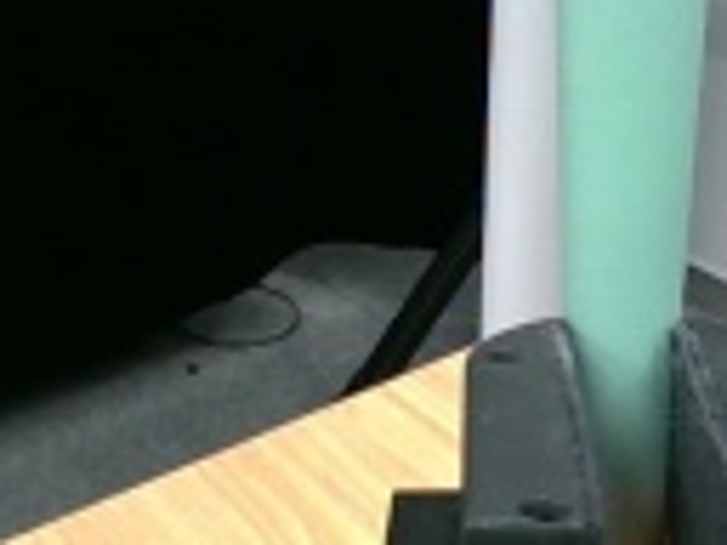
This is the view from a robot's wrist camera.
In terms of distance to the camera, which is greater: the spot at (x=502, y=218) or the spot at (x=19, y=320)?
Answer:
The spot at (x=19, y=320).
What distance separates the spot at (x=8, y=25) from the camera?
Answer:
1.46 m.
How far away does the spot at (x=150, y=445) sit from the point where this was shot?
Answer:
1.63 m.
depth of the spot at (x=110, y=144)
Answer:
1.60 m.
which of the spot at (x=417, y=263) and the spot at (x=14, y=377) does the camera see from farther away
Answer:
The spot at (x=417, y=263).
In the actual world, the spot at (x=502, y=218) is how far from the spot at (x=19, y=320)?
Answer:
1.52 m.
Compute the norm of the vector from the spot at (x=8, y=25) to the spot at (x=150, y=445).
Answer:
0.54 m.
